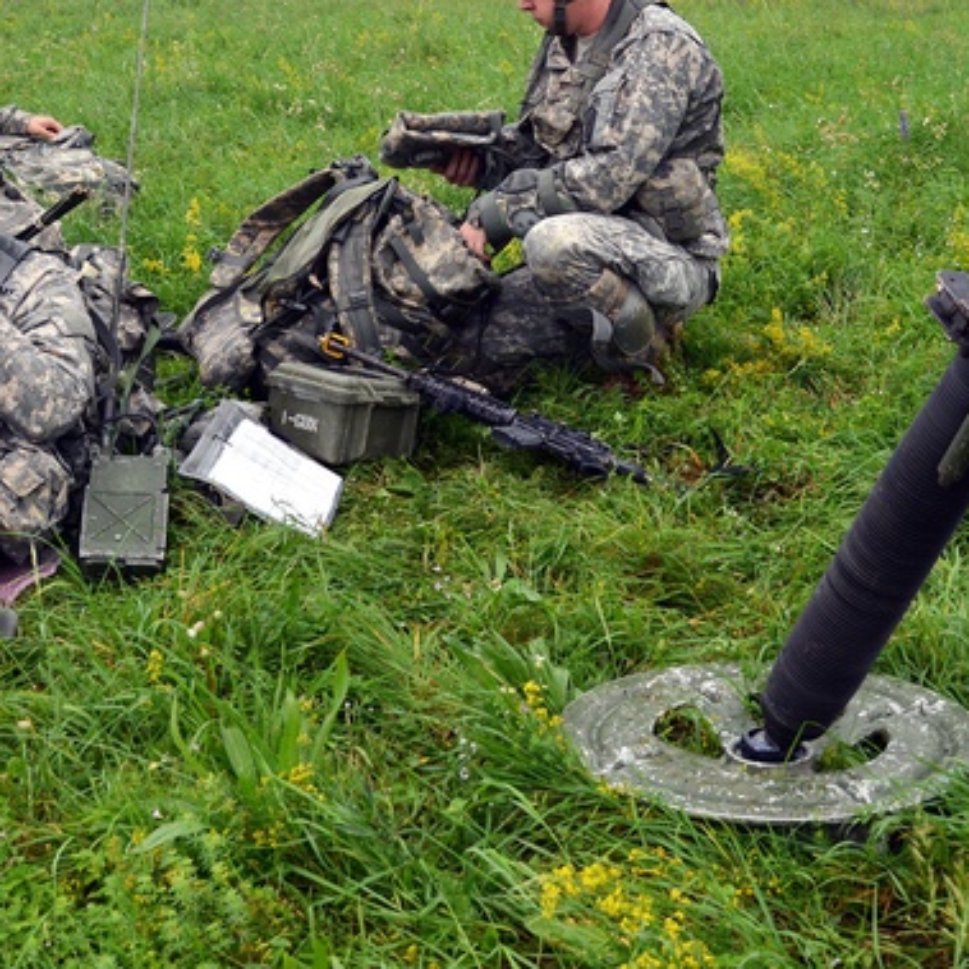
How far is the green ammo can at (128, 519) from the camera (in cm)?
473.4
